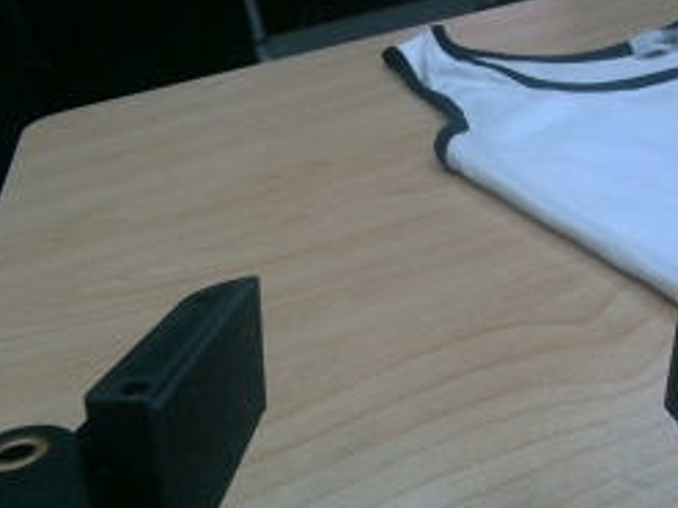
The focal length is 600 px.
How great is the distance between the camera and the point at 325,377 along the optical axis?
0.593ft

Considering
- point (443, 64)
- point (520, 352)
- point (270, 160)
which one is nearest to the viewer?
point (520, 352)

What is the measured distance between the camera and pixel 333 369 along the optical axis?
0.18 m

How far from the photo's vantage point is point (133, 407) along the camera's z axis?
66 millimetres

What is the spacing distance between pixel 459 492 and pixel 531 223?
11.9 cm

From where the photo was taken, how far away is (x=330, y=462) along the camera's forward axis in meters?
0.15

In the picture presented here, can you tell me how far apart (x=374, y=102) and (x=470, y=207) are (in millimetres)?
139

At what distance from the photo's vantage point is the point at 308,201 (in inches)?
10.76

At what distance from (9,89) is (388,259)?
50.23 inches

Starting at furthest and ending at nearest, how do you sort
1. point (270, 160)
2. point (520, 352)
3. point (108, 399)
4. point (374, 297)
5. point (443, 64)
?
point (443, 64) → point (270, 160) → point (374, 297) → point (520, 352) → point (108, 399)

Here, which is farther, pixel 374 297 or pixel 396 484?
pixel 374 297

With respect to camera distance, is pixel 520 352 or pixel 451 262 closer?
pixel 520 352

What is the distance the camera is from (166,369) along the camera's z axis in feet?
0.24

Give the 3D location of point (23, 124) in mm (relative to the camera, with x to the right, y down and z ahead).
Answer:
(-630, -260, 1286)

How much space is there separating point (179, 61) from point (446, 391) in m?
1.93

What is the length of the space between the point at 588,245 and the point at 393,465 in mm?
109

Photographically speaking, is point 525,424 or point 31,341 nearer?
point 525,424

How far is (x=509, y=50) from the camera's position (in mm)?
397

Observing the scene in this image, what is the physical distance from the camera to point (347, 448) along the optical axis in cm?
15.8

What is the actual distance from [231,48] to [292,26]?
0.21 metres

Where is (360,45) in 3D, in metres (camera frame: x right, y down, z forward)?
(0.018, -0.161, 0.464)

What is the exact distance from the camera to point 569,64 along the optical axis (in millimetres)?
353

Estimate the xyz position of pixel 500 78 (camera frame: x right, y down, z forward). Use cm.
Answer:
(9.4, -10.2, 33.9)
